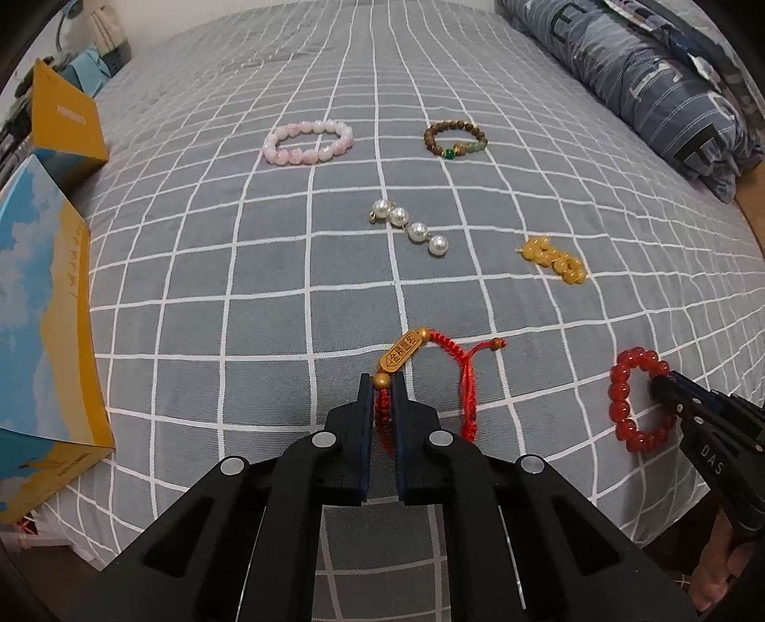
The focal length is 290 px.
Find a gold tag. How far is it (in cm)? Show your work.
Pixel: (391, 361)
Opposite edges: (383, 370), (418, 334)
Span in pixels = sqrt((418 - 383)^2 + (370 - 334)^2) = 50 px
Real span: about 2.4 cm
Distance = focal length * real span / span in pixels = 290 * 2.4 / 50 = 13.9 cm
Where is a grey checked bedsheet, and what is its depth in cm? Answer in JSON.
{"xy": [245, 286], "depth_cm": 15.8}
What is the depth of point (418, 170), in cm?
20.1
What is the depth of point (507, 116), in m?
0.264
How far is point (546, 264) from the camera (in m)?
0.174
